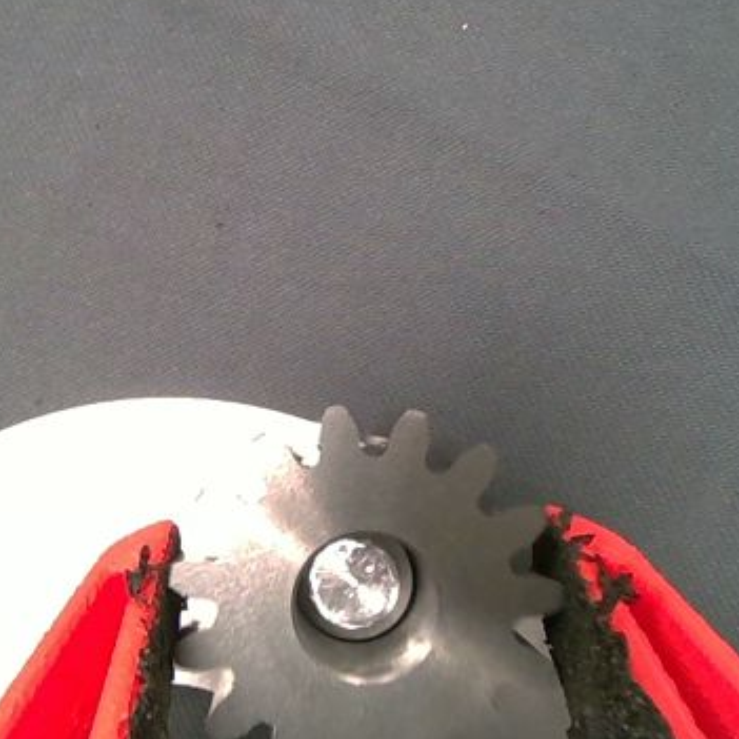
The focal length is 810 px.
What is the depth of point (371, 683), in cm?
8.0
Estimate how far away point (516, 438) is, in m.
0.133
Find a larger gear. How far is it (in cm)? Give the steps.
Position in the image: (424, 727)
Endpoints: (181, 667), (546, 613)
Apparent span = √((546 − 181)² + (667 − 613)²) = 369 px
Actual span ≈ 3.7 cm
Depth = focal length × actual span ÷ apparent span = 810 × 3.7 ÷ 369 = 8.1 cm
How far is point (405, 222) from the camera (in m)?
0.140
